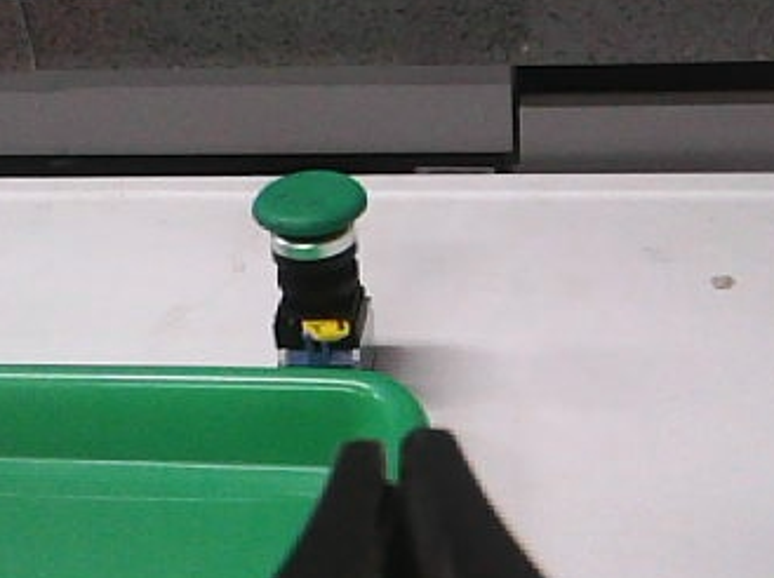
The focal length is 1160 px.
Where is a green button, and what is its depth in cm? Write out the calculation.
Pixel: (311, 205)
Edge pixels: (255, 213), (364, 198)
Size in pixels = √((364 - 255)² + (213 - 198)²) = 110 px
Actual size ≈ 3.7 cm
Distance = focal length × actual size / size in pixels = 1160 × 3.7 / 110 = 39.0 cm
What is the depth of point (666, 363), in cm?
42.1
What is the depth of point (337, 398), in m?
0.378
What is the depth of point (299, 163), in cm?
58.0
